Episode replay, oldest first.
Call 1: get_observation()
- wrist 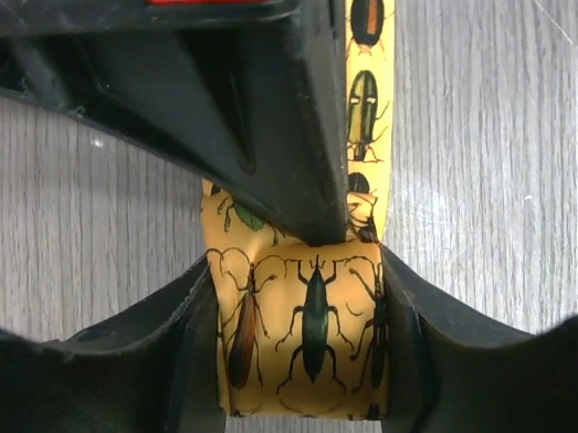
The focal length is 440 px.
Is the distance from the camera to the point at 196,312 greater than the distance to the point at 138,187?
no
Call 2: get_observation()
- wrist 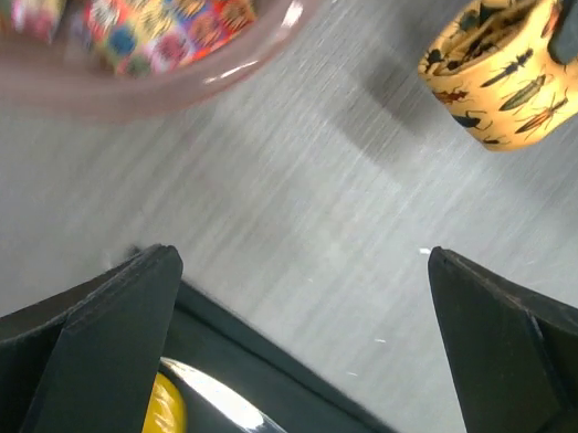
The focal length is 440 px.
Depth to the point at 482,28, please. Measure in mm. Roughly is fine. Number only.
247
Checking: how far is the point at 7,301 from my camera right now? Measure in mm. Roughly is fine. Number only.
304
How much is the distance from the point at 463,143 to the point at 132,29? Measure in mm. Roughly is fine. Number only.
261
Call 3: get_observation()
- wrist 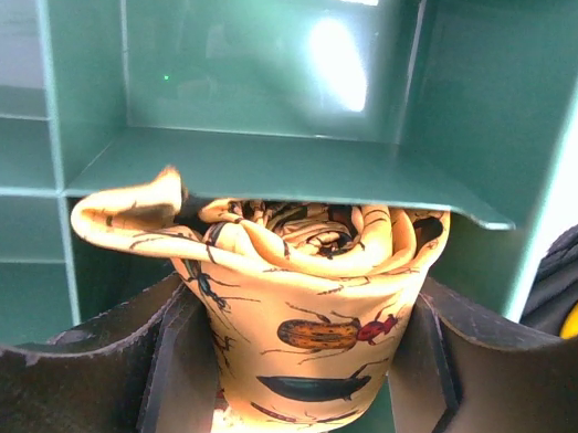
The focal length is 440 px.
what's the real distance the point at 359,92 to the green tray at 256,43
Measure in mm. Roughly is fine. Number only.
43
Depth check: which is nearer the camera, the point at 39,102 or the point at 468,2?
point at 468,2
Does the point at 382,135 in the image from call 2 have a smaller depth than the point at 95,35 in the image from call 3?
no
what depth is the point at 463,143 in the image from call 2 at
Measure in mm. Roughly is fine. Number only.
350
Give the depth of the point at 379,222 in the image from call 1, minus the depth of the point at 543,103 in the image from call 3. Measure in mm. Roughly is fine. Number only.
21
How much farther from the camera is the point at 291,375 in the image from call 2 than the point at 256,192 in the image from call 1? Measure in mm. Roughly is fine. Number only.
230
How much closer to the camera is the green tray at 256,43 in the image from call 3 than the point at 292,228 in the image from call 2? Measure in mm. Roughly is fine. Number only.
177
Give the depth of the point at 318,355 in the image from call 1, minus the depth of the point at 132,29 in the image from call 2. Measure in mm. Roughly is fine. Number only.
-168
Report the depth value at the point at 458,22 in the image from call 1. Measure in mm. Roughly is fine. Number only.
152
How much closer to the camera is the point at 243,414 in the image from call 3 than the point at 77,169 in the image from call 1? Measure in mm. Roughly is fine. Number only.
43
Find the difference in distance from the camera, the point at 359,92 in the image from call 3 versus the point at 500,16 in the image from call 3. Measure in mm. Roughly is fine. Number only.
54
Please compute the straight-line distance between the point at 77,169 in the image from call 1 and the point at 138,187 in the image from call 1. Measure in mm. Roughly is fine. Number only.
23
